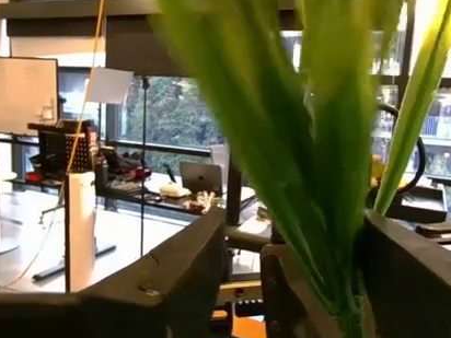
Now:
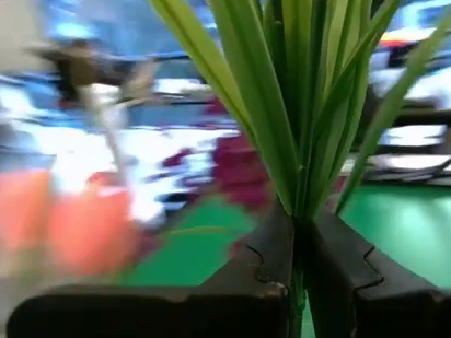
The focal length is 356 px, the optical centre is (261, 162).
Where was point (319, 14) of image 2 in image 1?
moved
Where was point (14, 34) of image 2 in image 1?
[24, 96]
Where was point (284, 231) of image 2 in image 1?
on the gripper
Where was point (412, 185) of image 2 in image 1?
out of view
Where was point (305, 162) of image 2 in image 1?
moved
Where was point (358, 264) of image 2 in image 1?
on the gripper
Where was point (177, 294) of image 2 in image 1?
on the gripper
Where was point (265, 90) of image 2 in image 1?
moved
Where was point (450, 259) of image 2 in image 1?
out of view
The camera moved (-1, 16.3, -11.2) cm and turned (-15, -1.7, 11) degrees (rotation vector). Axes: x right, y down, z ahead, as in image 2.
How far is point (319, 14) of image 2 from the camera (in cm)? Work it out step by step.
Same point in image 1: it moved, so can't triangulate
Estimated depth ≈ 9.9 cm
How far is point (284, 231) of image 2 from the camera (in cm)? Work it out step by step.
Same point in image 1: it moves with the camera, so can't triangulate
Estimated depth ≈ 8.5 cm
